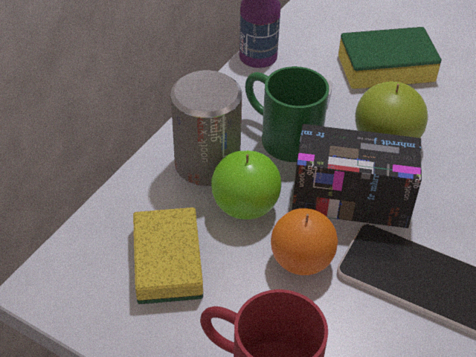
| distance between point column 288, row 217 and the mug at column 286, row 117 | 13.4cm. |
| point column 307, row 199 observed depth | 81.6cm. |
| range point column 307, row 199 to the sponge at column 388, row 56 | 25.8cm. |
| more distant of the sponge at column 388, row 56 / point column 301, row 216 | The sponge at column 388, row 56. |
| distance point column 429, row 251 to point column 301, row 216 | 14.4cm. |
